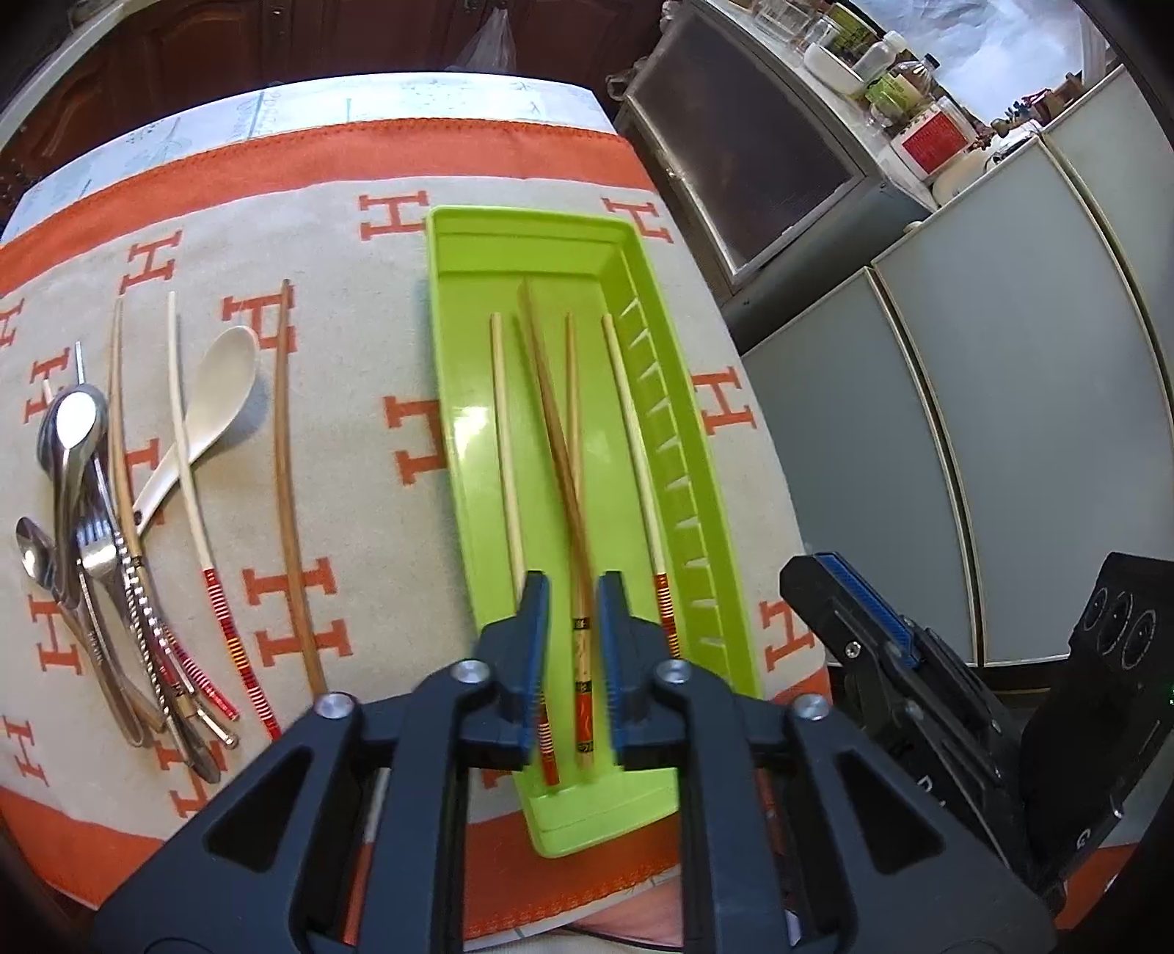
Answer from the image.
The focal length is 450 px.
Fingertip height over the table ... 8.1 centimetres
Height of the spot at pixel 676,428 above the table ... 3.1 centimetres
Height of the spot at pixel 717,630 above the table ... 2.9 centimetres
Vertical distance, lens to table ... 20.8 centimetres
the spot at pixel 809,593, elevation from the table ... 10.3 centimetres
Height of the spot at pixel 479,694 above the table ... 12.8 centimetres
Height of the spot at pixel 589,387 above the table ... 0.0 centimetres
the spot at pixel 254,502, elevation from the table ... 0.0 centimetres
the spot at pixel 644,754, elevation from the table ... 13.8 centimetres
